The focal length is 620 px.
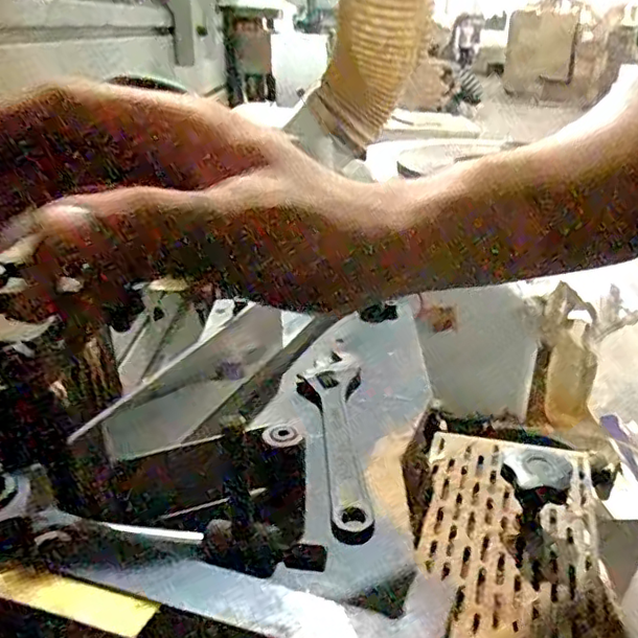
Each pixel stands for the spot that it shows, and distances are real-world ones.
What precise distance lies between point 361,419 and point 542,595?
165 millimetres

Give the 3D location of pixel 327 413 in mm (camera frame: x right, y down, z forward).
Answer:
(7, 68, 434)

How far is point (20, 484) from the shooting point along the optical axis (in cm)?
20.2

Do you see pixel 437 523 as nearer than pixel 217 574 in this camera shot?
No

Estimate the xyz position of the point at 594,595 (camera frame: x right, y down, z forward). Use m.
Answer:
(0.172, 0.174, 0.355)

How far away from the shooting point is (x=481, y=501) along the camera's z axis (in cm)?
43.5

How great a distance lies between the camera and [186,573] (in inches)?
7.24

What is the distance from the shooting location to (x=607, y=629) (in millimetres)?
333

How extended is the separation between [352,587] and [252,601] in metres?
0.136

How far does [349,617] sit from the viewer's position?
0.535ft

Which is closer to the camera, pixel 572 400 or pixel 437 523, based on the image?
pixel 437 523

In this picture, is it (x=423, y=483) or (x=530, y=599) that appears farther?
(x=423, y=483)

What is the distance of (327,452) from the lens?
1.276 feet

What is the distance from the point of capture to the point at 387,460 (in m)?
0.382

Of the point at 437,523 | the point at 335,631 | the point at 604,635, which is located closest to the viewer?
the point at 335,631

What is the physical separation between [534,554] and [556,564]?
0.60 inches

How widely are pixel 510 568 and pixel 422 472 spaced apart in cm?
11.1

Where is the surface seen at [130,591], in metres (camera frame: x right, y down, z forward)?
(-0.053, 0.079, 0.179)

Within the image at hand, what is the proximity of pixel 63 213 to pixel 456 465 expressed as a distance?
0.360 m

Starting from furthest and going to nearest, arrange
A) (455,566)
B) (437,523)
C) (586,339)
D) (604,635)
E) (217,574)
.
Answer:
1. (586,339)
2. (437,523)
3. (455,566)
4. (604,635)
5. (217,574)

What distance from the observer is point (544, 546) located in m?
0.391

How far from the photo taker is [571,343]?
0.930 m

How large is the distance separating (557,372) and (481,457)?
52.4 centimetres
